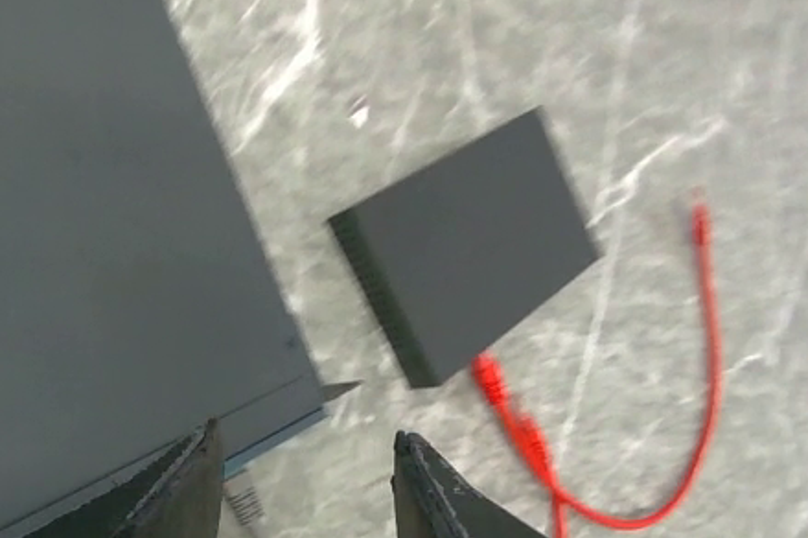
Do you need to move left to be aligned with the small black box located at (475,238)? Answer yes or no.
no
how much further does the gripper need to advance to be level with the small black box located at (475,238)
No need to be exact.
Approximately 21 cm.
